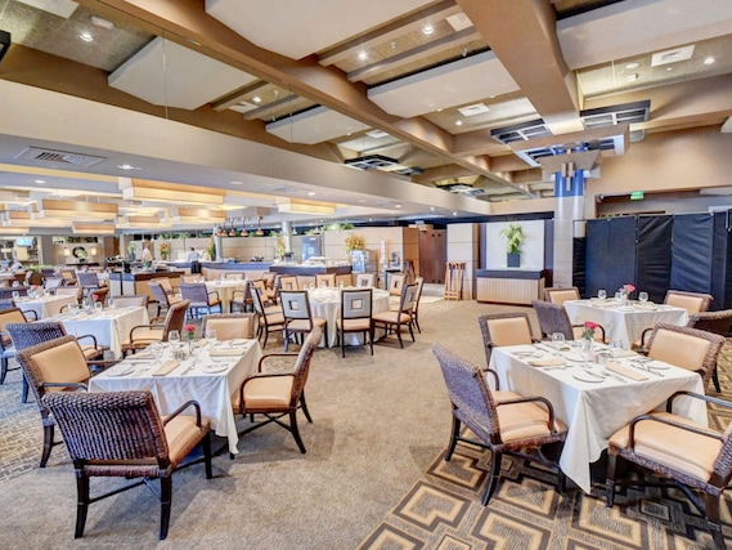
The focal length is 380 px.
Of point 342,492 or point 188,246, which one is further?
point 188,246

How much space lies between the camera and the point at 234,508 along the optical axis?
2398 mm

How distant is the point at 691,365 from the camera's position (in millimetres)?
2989

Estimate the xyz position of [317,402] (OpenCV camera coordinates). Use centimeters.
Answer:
(-51, 133, 396)

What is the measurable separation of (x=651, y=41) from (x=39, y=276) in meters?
17.0

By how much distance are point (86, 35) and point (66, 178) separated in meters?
3.25

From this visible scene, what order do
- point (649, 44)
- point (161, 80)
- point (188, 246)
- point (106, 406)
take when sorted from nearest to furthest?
point (106, 406) < point (649, 44) < point (161, 80) < point (188, 246)

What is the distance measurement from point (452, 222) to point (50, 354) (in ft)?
47.6

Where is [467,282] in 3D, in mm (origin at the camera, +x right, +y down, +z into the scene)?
(3011, 228, 11237)

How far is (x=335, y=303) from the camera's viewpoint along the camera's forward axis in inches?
234

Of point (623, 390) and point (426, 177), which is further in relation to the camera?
point (426, 177)

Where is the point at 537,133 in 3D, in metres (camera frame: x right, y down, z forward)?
(2.53, -2.09, 5.60)

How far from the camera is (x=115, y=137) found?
3.87 metres

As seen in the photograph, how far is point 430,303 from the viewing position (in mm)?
10473

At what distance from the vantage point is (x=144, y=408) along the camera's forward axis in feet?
6.48

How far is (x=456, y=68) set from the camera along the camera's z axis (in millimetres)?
4205

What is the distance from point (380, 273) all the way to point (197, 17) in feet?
32.1

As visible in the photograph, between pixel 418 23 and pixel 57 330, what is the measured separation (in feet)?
14.7

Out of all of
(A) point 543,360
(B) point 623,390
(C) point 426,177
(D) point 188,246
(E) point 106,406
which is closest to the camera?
(E) point 106,406

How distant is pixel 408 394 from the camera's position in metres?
4.12

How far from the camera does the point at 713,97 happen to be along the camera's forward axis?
5.22 m

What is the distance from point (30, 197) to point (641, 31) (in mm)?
12717

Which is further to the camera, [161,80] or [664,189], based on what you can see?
[664,189]
